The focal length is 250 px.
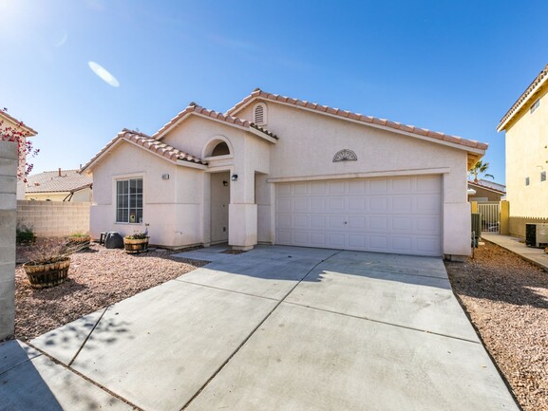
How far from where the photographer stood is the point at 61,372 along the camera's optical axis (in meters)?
2.72

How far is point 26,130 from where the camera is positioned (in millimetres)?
14626

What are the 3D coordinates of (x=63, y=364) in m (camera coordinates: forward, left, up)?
(2.87, 2.46, -1.84)

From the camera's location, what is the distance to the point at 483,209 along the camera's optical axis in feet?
58.5

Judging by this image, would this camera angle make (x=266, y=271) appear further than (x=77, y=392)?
Yes

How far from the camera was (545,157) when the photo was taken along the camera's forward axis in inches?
477

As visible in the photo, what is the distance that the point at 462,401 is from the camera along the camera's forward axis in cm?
239

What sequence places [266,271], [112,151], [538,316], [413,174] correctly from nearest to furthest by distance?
[538,316]
[266,271]
[413,174]
[112,151]

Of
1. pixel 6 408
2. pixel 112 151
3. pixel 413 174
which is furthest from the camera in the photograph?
pixel 112 151

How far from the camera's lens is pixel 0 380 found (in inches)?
101

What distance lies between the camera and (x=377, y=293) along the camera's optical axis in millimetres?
5125

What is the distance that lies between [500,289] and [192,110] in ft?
37.2

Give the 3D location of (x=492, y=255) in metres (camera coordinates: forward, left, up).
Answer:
(9.47, -8.08, -1.86)

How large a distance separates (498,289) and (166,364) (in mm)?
6772

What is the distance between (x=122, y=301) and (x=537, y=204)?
1813 centimetres

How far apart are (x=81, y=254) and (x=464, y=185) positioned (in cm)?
1313

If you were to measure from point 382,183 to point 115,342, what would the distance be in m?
9.02

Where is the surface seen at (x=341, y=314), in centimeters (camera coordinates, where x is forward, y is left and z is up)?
(419, -111, -181)

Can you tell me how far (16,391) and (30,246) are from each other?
1045cm

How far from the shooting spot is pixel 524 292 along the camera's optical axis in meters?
5.41

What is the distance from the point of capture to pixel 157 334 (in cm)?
354

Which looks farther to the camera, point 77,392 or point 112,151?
point 112,151
